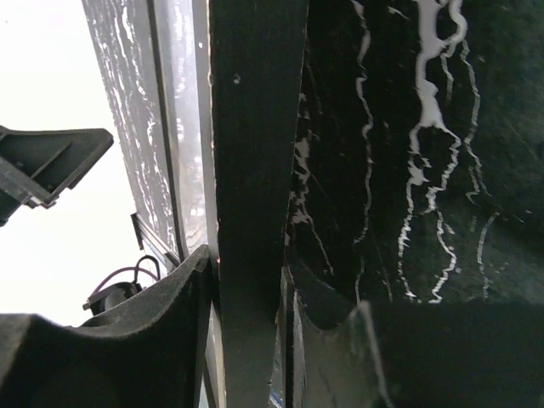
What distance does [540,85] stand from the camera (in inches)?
4.94

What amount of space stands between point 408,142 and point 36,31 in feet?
2.426

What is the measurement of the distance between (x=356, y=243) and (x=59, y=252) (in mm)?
755

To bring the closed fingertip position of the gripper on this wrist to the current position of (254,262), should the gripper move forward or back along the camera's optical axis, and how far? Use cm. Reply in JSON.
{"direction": "back", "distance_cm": 2.9}

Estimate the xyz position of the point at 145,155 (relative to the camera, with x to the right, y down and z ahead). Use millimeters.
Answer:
(-207, -80, 600)

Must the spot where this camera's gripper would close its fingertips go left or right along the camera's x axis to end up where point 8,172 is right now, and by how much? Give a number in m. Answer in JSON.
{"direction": "left", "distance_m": 0.208}

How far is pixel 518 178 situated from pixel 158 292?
13.5cm

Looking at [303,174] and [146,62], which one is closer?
[303,174]

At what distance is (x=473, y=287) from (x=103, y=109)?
0.757m

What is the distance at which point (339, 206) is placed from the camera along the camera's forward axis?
0.232 metres

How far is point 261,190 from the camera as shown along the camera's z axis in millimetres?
105

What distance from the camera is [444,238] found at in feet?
0.575

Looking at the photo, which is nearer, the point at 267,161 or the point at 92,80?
the point at 267,161

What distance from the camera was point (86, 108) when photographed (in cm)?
72.7

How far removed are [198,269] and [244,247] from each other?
0.051 feet

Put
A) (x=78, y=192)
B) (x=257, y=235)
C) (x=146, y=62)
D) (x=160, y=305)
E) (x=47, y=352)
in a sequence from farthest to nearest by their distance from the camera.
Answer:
1. (x=78, y=192)
2. (x=146, y=62)
3. (x=257, y=235)
4. (x=160, y=305)
5. (x=47, y=352)

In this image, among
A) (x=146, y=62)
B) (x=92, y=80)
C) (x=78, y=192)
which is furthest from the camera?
(x=78, y=192)

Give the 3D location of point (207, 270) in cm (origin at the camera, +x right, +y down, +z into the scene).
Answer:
(-2.2, 2.3, 12.8)

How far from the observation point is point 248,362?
0.149 metres

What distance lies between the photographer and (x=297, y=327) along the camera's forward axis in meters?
0.082

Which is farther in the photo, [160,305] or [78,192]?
[78,192]

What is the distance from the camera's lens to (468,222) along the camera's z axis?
6.38 inches

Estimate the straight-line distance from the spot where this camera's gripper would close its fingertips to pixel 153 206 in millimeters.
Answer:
557

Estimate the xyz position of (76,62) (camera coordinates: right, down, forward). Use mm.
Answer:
(-377, -272, 697)

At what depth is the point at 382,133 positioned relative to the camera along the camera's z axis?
0.187m

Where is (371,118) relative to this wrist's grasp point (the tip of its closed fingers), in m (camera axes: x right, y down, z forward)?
(0.062, -0.063, 0.041)

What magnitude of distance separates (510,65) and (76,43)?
76.4 cm
